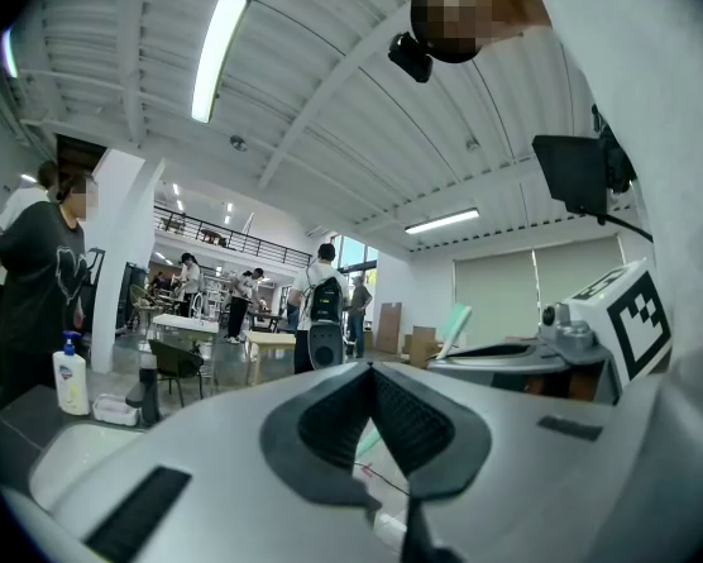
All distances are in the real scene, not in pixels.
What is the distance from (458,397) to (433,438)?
0.062ft

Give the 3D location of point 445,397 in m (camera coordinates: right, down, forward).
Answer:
(0.037, 0.048, 0.065)

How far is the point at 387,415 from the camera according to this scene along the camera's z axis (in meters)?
0.088

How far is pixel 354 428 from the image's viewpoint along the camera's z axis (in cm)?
8.9

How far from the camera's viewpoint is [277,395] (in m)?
0.073

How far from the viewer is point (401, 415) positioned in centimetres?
7.8

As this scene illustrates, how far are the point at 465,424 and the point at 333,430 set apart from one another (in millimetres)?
56

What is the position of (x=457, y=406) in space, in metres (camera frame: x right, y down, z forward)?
(0.039, 0.049, 0.059)

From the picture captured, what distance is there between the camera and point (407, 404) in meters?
0.074

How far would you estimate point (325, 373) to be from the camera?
0.094m

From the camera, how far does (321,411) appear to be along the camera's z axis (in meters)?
0.071

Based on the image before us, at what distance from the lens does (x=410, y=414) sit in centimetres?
7.2

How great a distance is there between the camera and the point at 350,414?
8.7 cm

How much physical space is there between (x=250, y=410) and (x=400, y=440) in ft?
0.229

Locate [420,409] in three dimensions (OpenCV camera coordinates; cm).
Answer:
(2.7, 5.3, 6.7)
